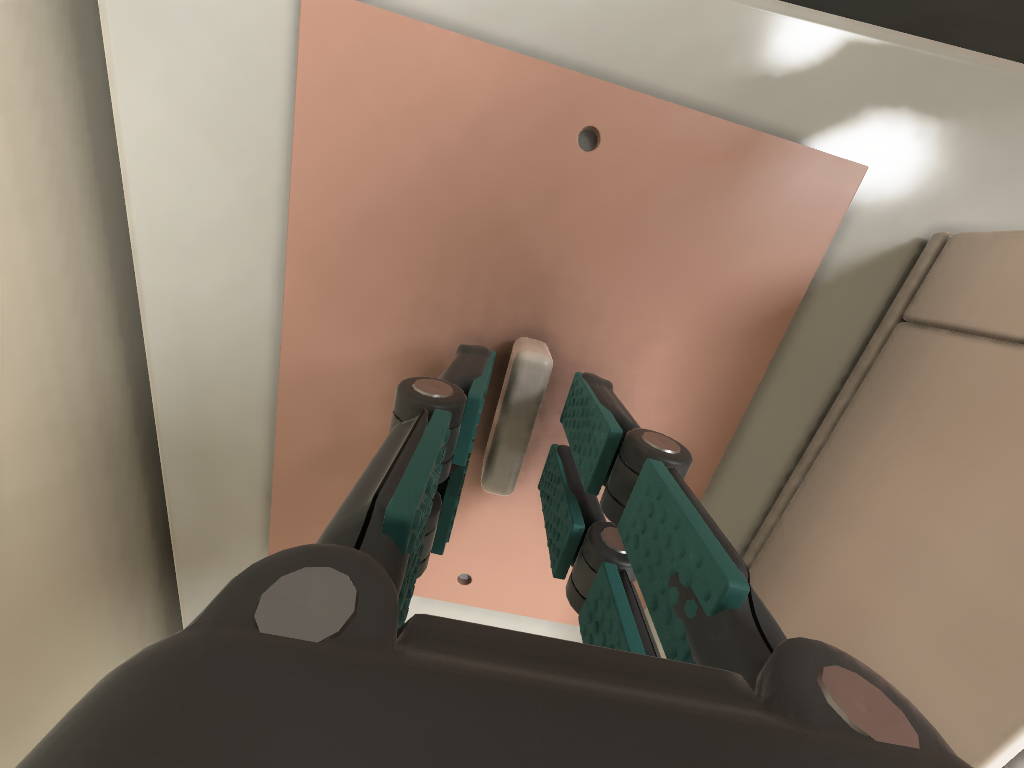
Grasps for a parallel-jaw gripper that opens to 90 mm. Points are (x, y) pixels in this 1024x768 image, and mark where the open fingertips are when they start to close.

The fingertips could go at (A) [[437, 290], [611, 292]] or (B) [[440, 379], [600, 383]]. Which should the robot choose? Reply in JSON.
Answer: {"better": "B", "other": "misses"}

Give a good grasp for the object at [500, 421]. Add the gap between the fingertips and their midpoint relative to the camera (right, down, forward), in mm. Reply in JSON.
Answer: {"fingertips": [[470, 397], [557, 417]], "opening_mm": 37, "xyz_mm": [1, 10, 157]}

